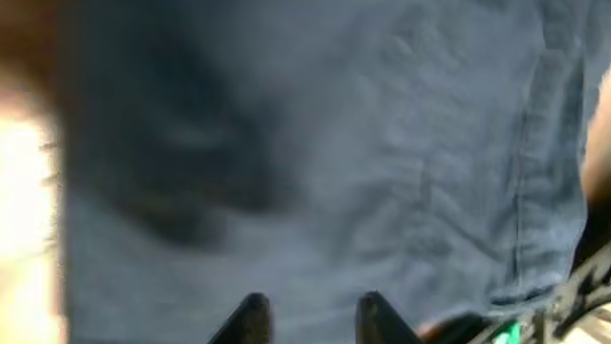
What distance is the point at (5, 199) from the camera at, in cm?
It's 13.3 centimetres away.
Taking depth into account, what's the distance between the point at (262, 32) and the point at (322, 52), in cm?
2.6 centimetres or so.
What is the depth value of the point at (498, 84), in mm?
About 217 millimetres.
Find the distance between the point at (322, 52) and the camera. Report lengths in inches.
I'd say 6.4 inches.
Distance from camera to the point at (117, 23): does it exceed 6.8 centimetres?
yes
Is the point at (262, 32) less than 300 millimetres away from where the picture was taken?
yes
